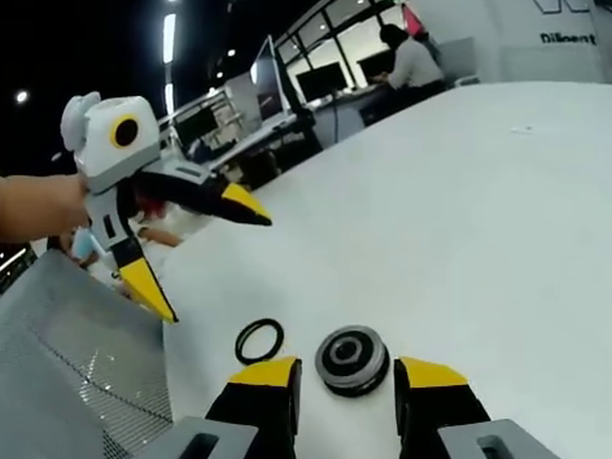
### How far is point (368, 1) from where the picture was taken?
Its depth is about 262.1 centimetres.

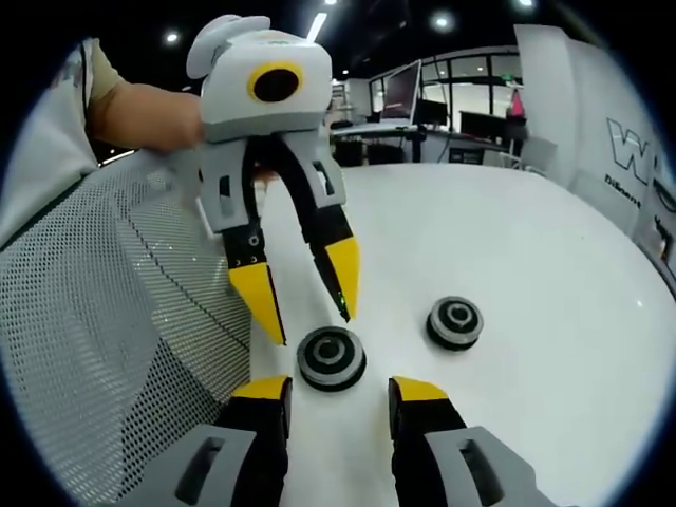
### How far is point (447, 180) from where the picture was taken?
Its depth is about 46.1 centimetres.

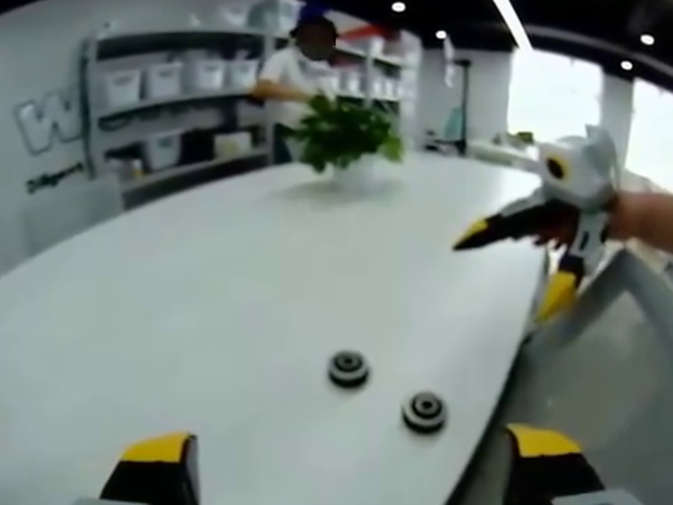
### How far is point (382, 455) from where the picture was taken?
Its depth is about 23.0 centimetres.

